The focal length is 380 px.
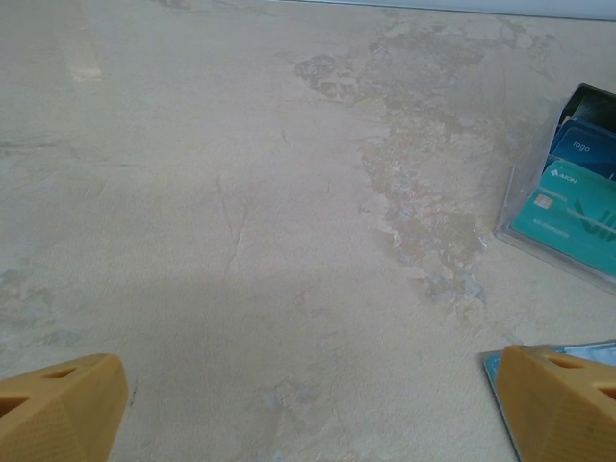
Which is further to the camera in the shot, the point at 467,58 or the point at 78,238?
the point at 467,58

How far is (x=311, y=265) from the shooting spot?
25.8cm

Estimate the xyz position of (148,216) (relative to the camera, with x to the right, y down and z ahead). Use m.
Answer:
(-0.109, -0.009, 0.263)

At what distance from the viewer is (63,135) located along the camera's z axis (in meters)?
0.294

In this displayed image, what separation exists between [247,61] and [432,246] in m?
0.262

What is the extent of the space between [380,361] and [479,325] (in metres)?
0.076

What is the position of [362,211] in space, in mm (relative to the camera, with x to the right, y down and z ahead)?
(45, -13, 292)

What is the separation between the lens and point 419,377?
0.224 meters

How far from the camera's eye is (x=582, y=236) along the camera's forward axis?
0.915 ft

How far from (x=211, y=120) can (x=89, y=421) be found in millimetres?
282

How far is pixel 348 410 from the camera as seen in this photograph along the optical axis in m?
0.209

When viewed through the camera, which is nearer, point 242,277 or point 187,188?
point 242,277

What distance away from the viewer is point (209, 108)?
0.335 m

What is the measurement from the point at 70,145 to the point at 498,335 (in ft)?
1.120

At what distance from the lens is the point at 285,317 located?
23.5 centimetres

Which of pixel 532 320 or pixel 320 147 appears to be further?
pixel 320 147

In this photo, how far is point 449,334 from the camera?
243mm
